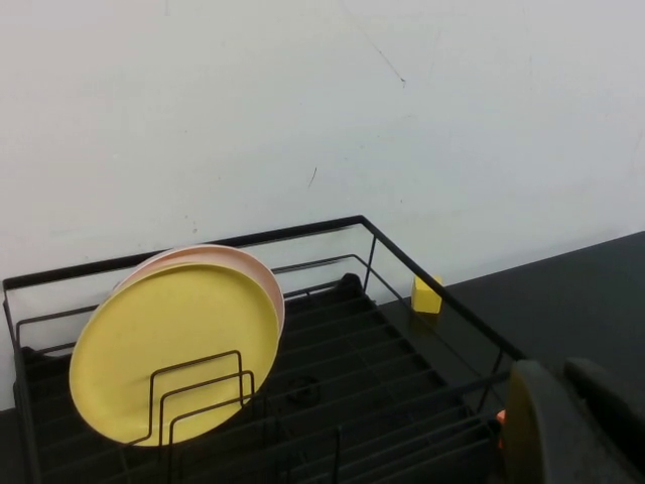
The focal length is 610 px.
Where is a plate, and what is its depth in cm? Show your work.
Position in the image: (184, 313)
Endpoints: (74, 404), (273, 305)
Apparent size = sqrt((273 - 74)^2 + (404 - 305)^2) = 222 px
True size: about 18.8 cm
Depth = focal length * true size / apparent size = 610 * 18.8 / 222 = 51.7 cm
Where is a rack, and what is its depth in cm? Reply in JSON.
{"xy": [377, 393], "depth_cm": 66.9}
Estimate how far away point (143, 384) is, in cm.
54.9
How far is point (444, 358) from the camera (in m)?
0.723
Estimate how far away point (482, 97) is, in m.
0.723
